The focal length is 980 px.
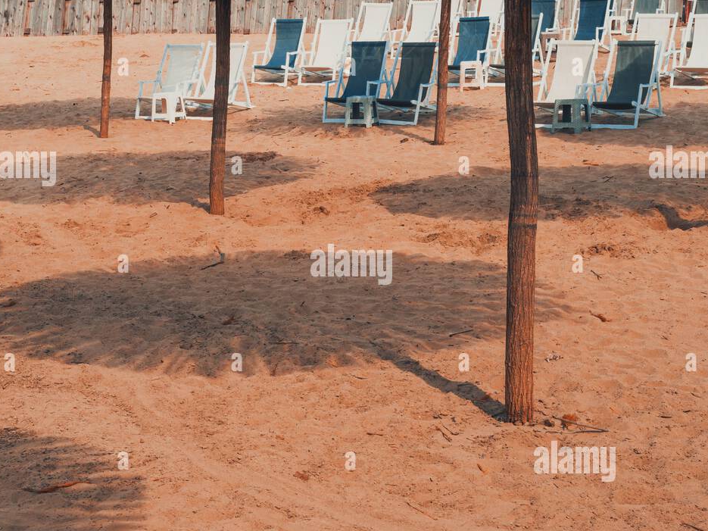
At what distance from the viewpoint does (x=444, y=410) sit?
5542 mm

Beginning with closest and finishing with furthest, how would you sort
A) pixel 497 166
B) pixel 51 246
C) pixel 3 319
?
pixel 3 319, pixel 51 246, pixel 497 166

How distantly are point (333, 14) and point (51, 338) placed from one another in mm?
16790

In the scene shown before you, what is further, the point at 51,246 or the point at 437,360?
the point at 51,246

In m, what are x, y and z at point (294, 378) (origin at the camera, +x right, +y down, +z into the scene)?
(-0.36, 0.69, 5.97)

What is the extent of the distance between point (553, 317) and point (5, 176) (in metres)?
7.25

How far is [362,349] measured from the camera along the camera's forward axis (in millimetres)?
6340

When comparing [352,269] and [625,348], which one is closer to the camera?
[625,348]

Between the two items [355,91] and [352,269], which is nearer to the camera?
[352,269]

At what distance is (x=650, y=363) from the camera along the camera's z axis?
20.0 ft

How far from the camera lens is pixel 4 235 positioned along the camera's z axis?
30.1ft

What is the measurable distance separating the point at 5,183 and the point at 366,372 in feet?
21.9

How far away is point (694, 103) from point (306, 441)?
1031 centimetres

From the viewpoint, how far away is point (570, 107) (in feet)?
41.9

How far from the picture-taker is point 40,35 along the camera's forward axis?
2320 centimetres

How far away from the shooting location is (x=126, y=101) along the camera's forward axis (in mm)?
15638

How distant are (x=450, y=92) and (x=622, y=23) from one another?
18.0ft

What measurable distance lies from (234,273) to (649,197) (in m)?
4.20

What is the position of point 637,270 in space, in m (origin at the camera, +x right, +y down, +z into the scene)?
(2.26, 0.04, 7.83)

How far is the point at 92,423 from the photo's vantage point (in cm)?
537

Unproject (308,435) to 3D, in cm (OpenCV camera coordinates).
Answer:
(-24, 91, 525)

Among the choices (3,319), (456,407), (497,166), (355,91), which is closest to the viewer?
(456,407)

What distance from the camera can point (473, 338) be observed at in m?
6.50
